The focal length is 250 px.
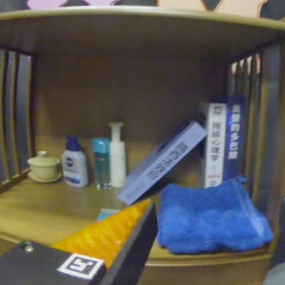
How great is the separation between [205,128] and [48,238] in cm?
39.4

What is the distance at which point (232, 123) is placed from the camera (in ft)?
1.498

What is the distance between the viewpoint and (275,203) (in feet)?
0.992

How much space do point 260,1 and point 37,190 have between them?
859 millimetres

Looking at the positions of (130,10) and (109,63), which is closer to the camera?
(130,10)

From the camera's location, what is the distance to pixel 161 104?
65.0 centimetres

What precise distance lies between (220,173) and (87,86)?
432 millimetres

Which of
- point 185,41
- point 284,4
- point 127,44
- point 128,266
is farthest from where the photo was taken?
point 284,4

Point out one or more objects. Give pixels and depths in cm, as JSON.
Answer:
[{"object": "book leaning", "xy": [163, 163], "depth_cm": 49.5}, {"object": "drawer", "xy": [189, 280], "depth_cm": 31.8}, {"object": "countertop", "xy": [31, 212], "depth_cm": 47.2}]

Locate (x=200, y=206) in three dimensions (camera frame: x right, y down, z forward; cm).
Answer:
(9.1, 12.7, 39.8)

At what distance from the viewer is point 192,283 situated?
1.049 ft

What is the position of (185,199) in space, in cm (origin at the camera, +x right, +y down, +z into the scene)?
(7.0, 11.7, 41.9)

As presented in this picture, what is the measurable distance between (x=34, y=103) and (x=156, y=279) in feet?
1.959

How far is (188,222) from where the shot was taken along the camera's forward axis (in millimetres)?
349

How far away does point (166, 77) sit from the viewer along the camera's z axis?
63.3 cm

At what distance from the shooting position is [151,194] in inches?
23.53

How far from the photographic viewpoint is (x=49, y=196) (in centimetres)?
56.5

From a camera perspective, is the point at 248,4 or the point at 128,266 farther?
the point at 248,4
